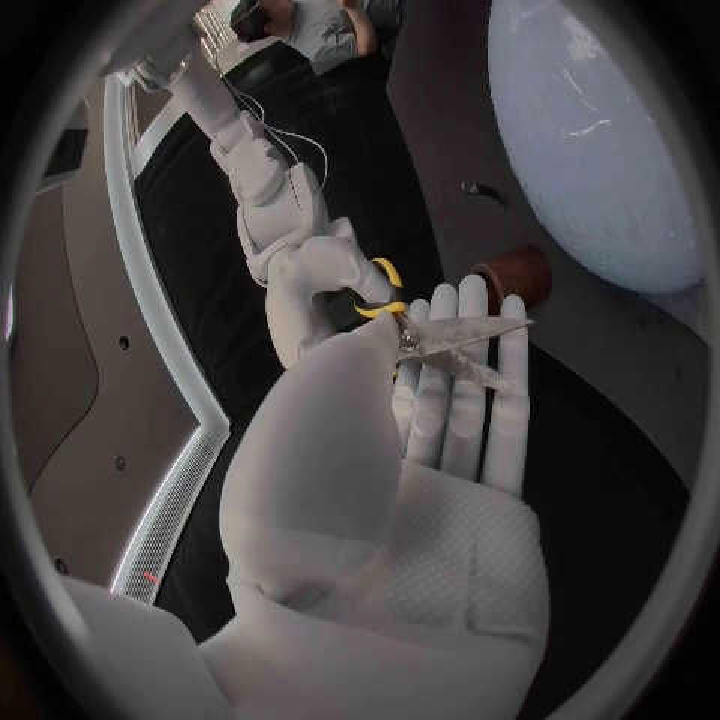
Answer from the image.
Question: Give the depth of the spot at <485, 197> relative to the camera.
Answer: It's roughly 29.6 cm from the lens.

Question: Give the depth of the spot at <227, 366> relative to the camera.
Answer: It's roughly 126.0 cm from the lens.

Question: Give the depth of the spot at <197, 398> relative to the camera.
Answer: It's roughly 116.4 cm from the lens.

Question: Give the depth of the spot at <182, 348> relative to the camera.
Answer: It's roughly 110.4 cm from the lens.

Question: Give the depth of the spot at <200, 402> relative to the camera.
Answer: It's roughly 117.8 cm from the lens.

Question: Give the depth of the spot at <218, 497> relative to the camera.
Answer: It's roughly 87.6 cm from the lens.

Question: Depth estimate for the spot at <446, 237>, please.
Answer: 51.5 cm from the camera.

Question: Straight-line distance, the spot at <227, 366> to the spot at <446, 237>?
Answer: It's about 144.2 cm.

